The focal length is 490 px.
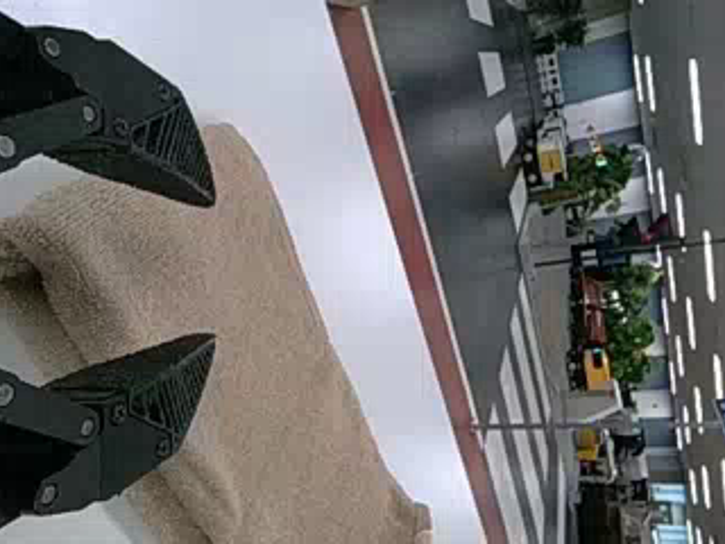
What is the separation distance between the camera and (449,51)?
481.9 cm

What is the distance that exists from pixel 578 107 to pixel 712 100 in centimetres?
757.0

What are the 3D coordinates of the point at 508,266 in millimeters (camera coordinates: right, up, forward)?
(1755, 68, 5801)

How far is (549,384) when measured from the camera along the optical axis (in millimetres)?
7016

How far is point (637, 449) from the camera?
9.411 m

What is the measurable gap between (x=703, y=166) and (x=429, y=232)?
6324 millimetres

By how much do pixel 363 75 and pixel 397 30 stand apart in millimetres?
896

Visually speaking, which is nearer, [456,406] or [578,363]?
[456,406]

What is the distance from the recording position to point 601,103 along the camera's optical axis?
13264mm

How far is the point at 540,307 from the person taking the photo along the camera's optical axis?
7291 mm

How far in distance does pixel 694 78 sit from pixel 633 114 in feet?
21.728

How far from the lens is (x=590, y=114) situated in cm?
1343.4

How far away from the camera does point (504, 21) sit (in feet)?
28.729

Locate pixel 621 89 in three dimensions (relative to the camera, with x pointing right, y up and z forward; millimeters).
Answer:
(7112, 5004, 12989)

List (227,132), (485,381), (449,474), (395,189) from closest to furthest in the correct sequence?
(227,132), (449,474), (395,189), (485,381)

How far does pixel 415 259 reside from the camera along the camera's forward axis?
3.188 m

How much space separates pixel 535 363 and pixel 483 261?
2277 millimetres

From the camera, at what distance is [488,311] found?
182.89 inches

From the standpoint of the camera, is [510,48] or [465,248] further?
[510,48]

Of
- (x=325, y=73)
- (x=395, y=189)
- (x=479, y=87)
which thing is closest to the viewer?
(x=325, y=73)

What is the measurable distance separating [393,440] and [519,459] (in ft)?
15.886

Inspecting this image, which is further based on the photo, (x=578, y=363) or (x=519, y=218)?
(x=578, y=363)

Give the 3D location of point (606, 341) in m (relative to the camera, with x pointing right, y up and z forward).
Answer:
(5.278, -1.499, 10.336)
